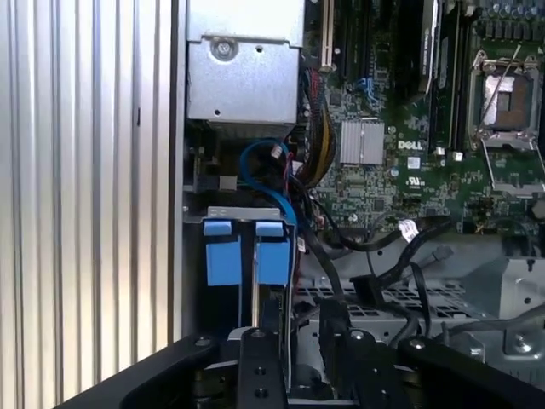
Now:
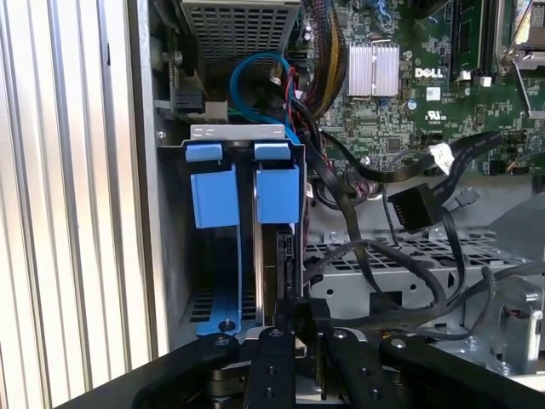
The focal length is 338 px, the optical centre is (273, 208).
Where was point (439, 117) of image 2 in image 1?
[419, 182]
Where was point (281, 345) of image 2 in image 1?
on the gripper
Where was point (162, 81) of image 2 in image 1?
[188, 169]
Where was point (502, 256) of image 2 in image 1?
[467, 309]
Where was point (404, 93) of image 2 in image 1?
[388, 161]
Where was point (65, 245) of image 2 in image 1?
[88, 277]
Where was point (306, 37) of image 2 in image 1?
[306, 113]
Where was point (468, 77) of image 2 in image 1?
[442, 153]
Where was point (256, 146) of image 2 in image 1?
[257, 224]
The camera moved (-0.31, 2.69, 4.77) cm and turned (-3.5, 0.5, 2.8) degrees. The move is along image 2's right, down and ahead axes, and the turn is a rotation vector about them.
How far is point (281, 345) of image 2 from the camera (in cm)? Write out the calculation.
Match in image 1: it moves with the camera, so can't triangulate
Depth by eye ≈ 10.6 cm
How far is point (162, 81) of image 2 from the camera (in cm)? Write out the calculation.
Match in image 1: (188, 169)
Lens distortion: small
Without the rotation = (188, 169) rotated by (3.5, -0.5, -2.8) degrees = (182, 152)
Parallax in y = 152 - 81 = 71 px
Pixels from centre = 152 - 208 = -56 px
Depth = (focal length * move down - pixels from centre * move ahead) / parallax = (338 * 2.69 - (-56) * 4.77) / 71 = (909.22 - (-267.12)) / 71 = 1176.34 / 71 = 16.6 cm
